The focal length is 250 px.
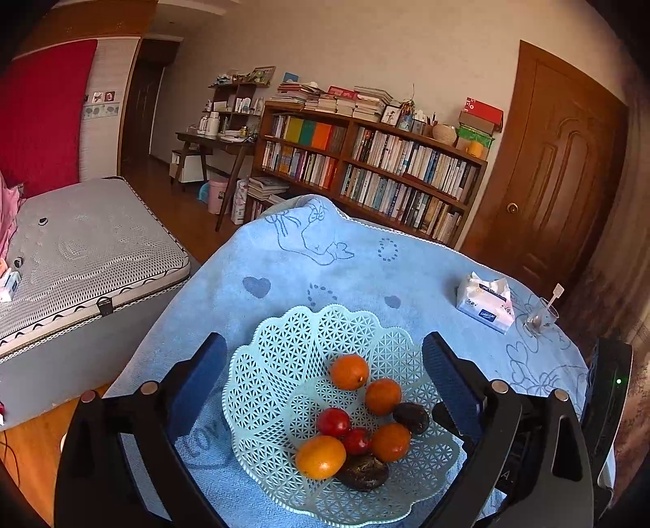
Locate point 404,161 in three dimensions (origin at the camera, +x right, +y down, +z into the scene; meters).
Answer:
(0.477, -0.615, 1.320)

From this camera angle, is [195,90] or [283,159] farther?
[195,90]

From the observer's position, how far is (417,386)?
0.778 feet

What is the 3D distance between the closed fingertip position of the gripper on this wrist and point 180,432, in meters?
0.09

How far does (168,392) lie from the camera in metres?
0.07

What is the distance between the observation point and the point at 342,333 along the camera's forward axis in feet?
0.88

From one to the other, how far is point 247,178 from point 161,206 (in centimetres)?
104.1

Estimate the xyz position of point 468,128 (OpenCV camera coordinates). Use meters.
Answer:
(0.801, -0.756, 1.051)

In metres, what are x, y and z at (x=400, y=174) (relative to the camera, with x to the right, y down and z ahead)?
(0.458, -0.541, 1.352)

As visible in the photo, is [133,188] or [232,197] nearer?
[232,197]

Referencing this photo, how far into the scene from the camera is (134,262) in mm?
803

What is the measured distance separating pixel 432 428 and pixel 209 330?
23.9 cm

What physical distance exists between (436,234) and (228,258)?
1.29 m

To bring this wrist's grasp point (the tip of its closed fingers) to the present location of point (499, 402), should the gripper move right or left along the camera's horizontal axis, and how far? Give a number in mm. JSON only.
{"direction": "right", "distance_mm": 58}

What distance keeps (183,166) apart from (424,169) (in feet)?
8.61

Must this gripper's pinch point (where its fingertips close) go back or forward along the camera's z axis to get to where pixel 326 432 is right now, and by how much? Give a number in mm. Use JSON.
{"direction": "forward", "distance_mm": 51}

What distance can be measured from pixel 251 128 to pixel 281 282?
2379mm

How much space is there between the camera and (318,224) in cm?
43.7

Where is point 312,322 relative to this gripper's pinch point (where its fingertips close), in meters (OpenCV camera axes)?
(-0.010, 0.024, 0.125)

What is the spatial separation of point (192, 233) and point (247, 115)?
1.30 metres

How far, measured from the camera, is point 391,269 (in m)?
0.49

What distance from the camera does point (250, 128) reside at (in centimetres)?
216.0

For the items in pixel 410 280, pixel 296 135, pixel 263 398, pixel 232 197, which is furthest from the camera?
pixel 232 197

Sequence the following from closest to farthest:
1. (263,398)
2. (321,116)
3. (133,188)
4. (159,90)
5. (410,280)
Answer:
(263,398)
(410,280)
(321,116)
(133,188)
(159,90)

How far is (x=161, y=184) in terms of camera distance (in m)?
2.66

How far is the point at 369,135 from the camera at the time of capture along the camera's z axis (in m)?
1.39

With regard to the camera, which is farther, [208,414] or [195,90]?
[195,90]
